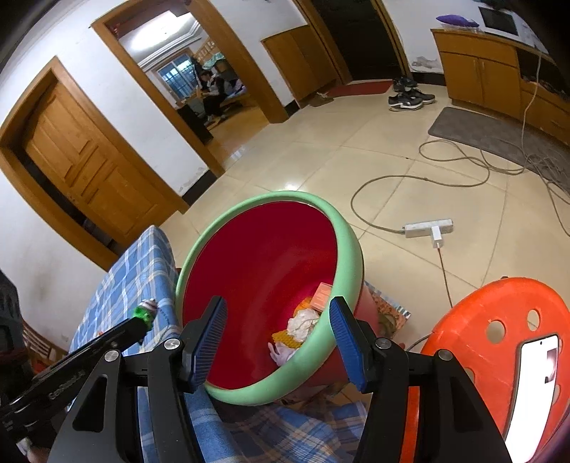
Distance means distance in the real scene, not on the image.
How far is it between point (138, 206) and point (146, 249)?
5.966 feet

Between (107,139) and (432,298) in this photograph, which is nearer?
(432,298)

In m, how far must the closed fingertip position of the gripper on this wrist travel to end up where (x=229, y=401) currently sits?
0.10

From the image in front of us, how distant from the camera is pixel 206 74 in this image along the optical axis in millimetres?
3195

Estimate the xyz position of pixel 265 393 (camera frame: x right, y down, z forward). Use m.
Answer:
(-0.010, 0.106, 0.130)

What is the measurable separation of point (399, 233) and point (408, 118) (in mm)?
962

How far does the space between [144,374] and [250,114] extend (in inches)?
138.85

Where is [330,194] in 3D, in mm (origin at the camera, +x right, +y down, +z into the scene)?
(243, -240, 1041)

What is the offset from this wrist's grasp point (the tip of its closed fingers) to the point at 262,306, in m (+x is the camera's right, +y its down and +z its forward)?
(-0.034, 0.079, 0.267)

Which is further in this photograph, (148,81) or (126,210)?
(126,210)

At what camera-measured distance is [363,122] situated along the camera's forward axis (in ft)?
4.26

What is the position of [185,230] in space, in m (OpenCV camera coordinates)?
(-0.733, -0.107, 1.602)

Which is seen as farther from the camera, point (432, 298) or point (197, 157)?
point (197, 157)

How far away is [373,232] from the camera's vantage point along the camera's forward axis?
78.9cm

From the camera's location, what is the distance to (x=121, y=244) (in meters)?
1.90

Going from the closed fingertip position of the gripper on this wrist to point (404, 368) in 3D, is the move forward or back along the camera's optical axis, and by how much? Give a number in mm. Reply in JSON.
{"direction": "back", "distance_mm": 70}

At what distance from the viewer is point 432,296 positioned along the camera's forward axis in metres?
0.54

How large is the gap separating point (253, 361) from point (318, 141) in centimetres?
145.8

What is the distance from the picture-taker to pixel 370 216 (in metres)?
0.84

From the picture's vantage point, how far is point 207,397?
14.9cm

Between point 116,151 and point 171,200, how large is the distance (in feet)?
2.33

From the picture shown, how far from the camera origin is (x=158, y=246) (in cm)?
35.8

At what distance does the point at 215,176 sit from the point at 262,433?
1.95m

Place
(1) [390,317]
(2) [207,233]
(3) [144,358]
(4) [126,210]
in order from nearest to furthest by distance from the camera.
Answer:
(3) [144,358] < (2) [207,233] < (1) [390,317] < (4) [126,210]

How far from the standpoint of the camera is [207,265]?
31.3cm

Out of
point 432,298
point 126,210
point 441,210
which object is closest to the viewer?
point 432,298

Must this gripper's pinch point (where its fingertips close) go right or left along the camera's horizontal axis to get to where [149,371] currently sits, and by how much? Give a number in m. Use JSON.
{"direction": "left", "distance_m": 0.046}
